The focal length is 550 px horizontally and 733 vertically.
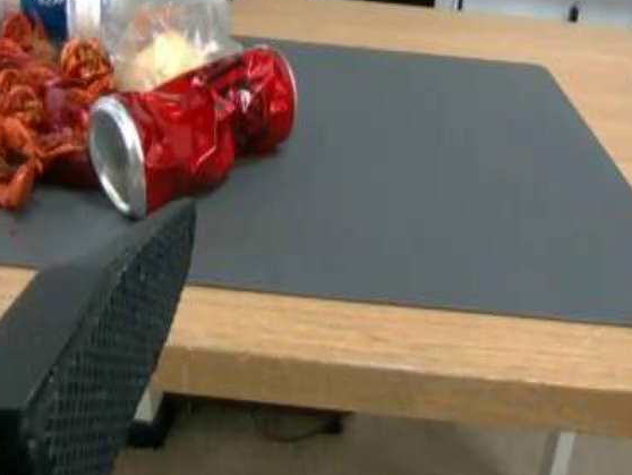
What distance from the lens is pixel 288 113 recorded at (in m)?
0.382

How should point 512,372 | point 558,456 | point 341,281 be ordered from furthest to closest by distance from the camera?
point 558,456
point 341,281
point 512,372

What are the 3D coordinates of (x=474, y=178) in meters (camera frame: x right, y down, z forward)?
(0.107, -0.030, 0.364)

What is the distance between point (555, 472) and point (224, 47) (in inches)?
35.03

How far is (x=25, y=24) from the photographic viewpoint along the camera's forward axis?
521 mm

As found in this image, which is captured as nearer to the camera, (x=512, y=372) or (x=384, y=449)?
(x=512, y=372)

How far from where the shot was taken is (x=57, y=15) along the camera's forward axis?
1.866 feet

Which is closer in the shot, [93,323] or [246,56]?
[93,323]

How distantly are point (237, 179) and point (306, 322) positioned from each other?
0.127 metres

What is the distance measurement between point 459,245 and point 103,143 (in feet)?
0.673

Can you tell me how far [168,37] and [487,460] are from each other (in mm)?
1037

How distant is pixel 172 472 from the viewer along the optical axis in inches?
45.84

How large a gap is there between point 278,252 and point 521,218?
0.147m

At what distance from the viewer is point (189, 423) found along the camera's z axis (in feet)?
4.120

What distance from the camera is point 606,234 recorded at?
1.012 ft

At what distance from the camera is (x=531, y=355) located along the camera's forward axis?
0.775 feet

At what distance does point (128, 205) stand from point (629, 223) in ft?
0.969

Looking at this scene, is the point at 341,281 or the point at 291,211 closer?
the point at 341,281

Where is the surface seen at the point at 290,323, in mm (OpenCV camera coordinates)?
(-11, 29, 256)

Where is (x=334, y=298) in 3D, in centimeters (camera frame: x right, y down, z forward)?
(1.0, 2.2, 26.8)

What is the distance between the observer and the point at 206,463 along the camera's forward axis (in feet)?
3.880

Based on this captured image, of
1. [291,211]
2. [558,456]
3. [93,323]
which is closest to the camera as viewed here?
[93,323]

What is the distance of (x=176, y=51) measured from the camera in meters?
0.399
